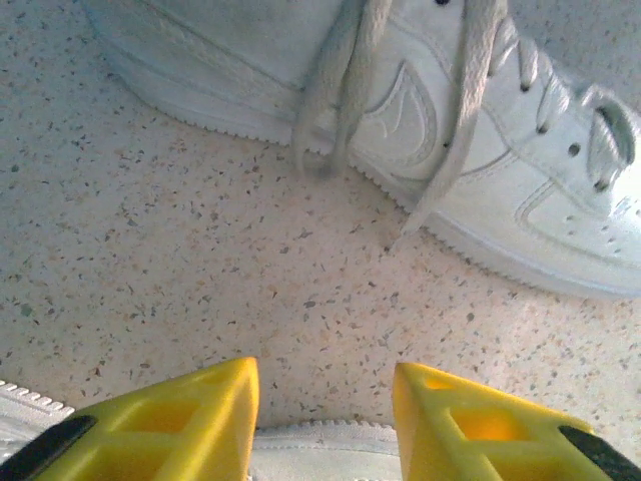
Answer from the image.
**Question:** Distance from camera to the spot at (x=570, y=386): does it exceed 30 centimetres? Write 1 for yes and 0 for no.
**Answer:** 0

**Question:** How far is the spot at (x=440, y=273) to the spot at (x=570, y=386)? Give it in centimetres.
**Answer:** 7.9 centimetres

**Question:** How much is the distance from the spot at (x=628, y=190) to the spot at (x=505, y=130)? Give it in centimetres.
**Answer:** 4.4 centimetres

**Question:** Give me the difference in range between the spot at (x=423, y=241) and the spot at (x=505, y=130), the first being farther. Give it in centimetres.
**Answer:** 6.8 centimetres

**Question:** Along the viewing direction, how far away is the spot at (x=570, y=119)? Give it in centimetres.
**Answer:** 11.4 centimetres

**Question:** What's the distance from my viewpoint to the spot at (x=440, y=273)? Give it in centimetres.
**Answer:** 18.2 centimetres

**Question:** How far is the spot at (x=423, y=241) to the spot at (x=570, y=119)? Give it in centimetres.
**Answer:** 8.3 centimetres

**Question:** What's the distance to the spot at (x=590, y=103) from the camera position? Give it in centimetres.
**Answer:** 11.8 centimetres

